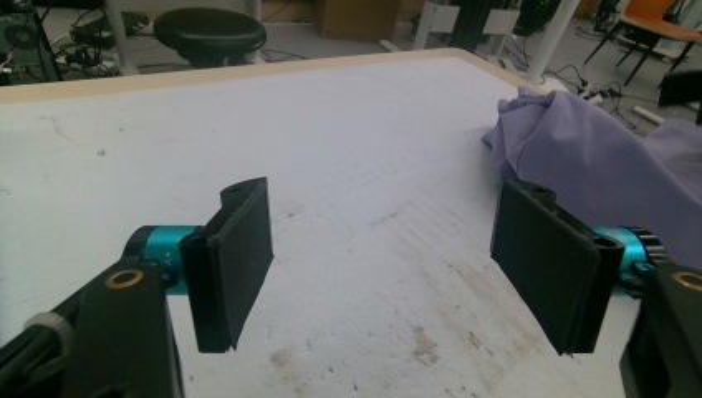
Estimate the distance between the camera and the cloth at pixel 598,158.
It's about 10.1 inches away.

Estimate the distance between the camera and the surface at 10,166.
It's about 9.4 inches away.

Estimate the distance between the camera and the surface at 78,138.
It's about 10.7 inches away.

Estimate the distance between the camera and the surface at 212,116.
It's about 12.8 inches away.

